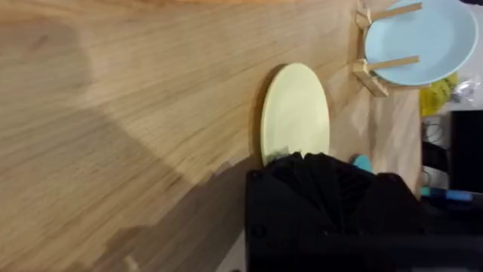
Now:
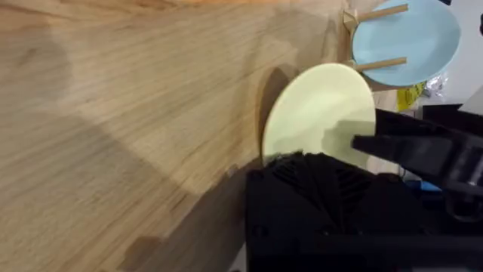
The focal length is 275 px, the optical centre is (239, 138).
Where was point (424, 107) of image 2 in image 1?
[453, 113]
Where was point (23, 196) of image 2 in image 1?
[32, 161]
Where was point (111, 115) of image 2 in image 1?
[111, 97]
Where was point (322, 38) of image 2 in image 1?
[331, 37]
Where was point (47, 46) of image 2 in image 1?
[57, 34]
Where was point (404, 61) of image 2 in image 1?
[417, 60]
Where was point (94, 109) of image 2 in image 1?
[96, 90]
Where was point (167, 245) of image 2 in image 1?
[161, 220]
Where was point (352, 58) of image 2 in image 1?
[363, 57]
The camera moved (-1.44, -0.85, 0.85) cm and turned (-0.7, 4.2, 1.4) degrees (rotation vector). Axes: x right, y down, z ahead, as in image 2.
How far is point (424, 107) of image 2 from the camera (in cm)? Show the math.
In image 1: (453, 113)
Lens distortion: small
With the camera's turn undone = (453, 113) rotated by (0.7, -4.2, -1.4) degrees = (422, 106)
Disparity in x = 422 − 424 = -2 px, too small to triangulate
Depth by eye ≈ 208.2 cm
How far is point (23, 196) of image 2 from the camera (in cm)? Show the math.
In image 1: (32, 161)
Lens distortion: small
With the camera's turn undone = (32, 161) rotated by (0.7, -4.2, -1.4) degrees = (-1, 165)
Disparity in y = 165 − 196 = -31 px
Pixels from centre = 165 − 138 = 27 px
Depth = (focal length × move down − pixels from centre × move ahead) ÷ disparity = (275 × (-0.85) − 27 × 0.85) ÷ (-31) = (-233.75 − 22.95) ÷ (-31) = -256.7 ÷ (-31) = 8.3 cm
